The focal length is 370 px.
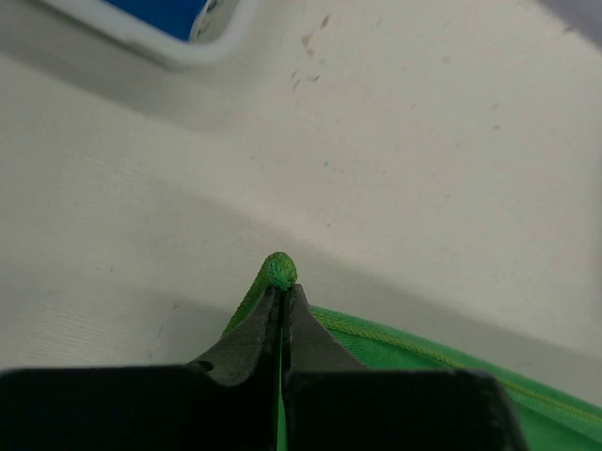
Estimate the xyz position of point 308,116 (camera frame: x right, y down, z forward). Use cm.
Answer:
(0.2, -11.5, 37.7)

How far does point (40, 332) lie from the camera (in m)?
0.28

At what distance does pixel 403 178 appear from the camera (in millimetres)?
414

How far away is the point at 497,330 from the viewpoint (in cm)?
44.9

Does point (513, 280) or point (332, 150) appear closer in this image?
point (332, 150)

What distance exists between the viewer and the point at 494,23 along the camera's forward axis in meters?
0.48

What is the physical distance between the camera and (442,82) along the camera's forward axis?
44.3cm

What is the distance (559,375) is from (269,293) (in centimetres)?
52.5

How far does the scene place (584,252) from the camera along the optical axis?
0.52m

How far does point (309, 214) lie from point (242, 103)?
12.6 cm

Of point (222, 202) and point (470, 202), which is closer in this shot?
point (222, 202)

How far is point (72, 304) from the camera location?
29.4 centimetres

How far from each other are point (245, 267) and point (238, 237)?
0.096 ft

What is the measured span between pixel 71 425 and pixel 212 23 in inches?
11.26

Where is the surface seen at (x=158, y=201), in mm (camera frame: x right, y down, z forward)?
(-131, -24, 322)

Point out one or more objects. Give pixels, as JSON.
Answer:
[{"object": "blue towel", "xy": [174, 10]}]

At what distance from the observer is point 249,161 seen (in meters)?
0.35

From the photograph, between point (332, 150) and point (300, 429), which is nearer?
point (300, 429)
